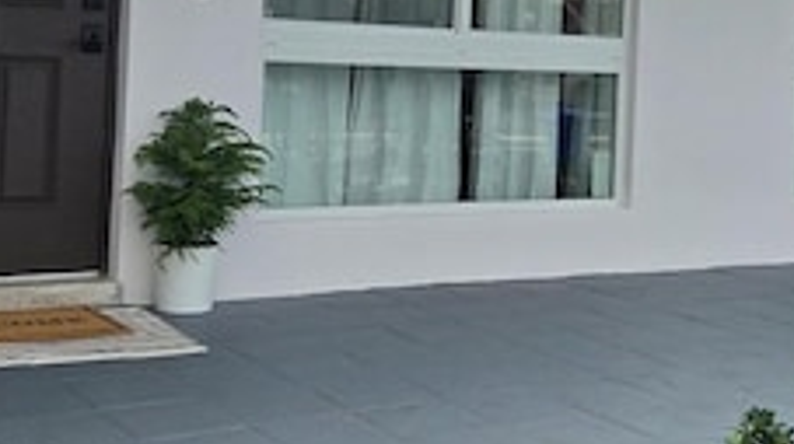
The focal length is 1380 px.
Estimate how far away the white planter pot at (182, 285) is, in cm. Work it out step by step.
Edge pixels: (186, 248), (186, 316)
Physical size ~ 24.6 cm
Apparent size = 316 - 248 = 68 px
Depth = focal length * physical size / apparent size = 1380 * 24.6 / 68 = 499.2 cm
